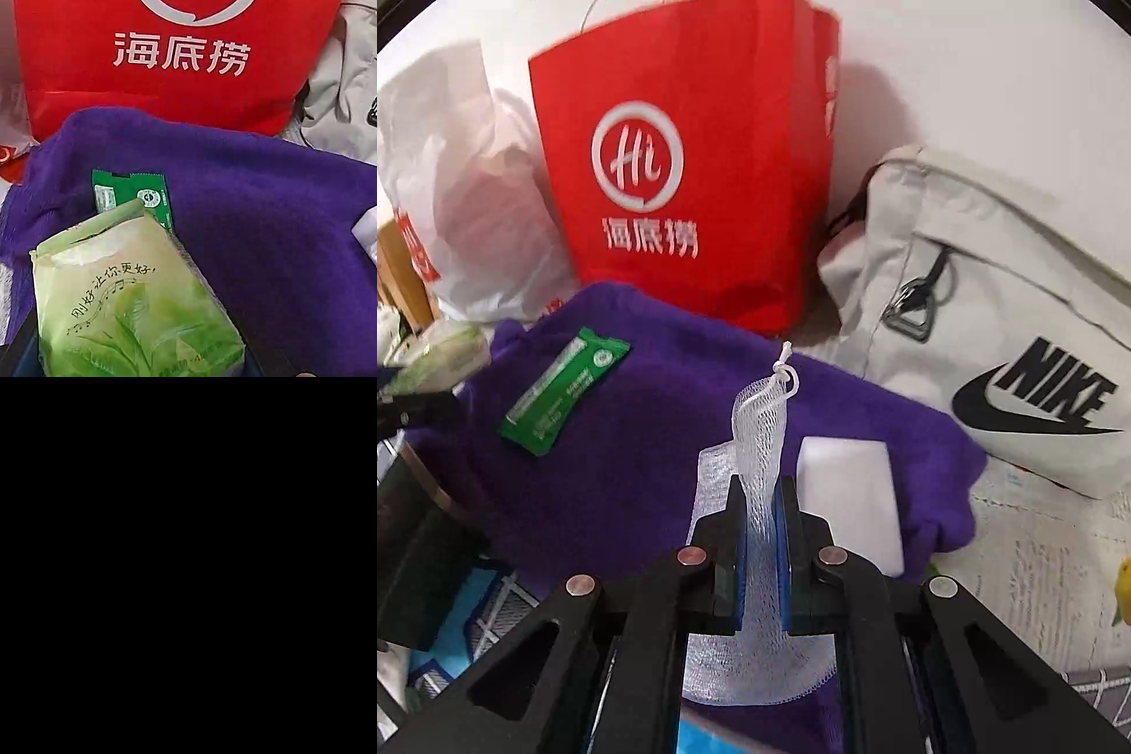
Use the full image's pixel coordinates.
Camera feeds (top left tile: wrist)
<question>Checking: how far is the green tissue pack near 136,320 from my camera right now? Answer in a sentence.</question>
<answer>It's roughly 0.090 meters from the lens.</answer>
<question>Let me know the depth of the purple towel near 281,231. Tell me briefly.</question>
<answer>Roughly 0.255 meters from the viewpoint.</answer>
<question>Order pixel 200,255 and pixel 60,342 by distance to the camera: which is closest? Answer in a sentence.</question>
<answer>Pixel 60,342 is closer to the camera.</answer>
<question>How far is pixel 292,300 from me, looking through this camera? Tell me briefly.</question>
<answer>Roughly 0.218 meters from the viewpoint.</answer>
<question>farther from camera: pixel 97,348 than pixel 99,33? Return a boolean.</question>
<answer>false</answer>
